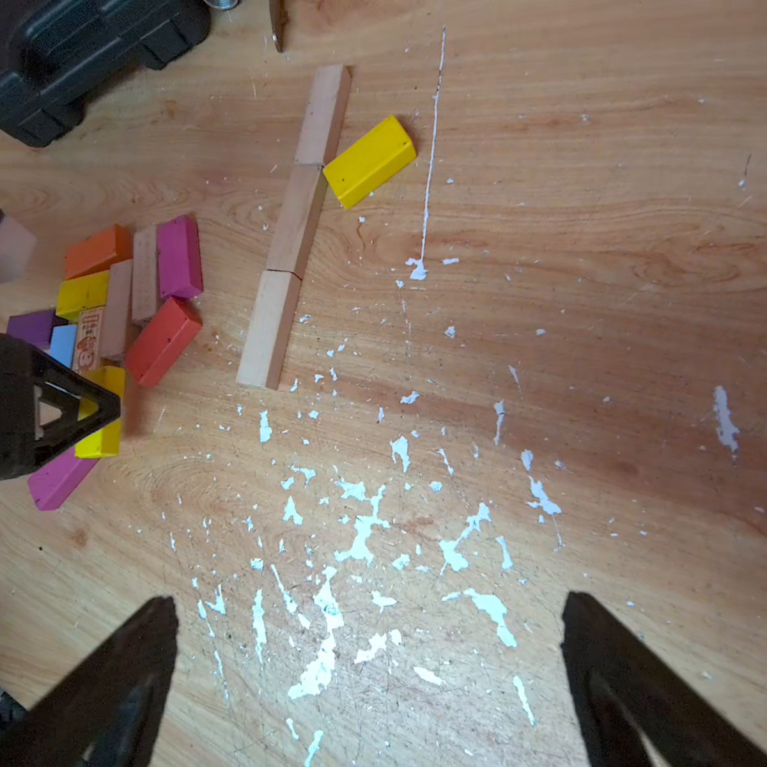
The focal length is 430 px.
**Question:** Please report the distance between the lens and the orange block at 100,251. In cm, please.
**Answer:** Its depth is about 36.8 cm.

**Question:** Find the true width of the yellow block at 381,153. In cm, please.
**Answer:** That'd be about 3.3 cm.

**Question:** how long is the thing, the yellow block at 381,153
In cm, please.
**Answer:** Somewhere around 5.9 cm.

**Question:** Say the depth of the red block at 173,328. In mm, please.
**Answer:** It's roughly 321 mm from the lens.

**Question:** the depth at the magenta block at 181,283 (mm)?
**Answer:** I'd estimate 329 mm.

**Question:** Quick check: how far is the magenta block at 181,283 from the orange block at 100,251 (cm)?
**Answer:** Estimated: 10.1 cm.

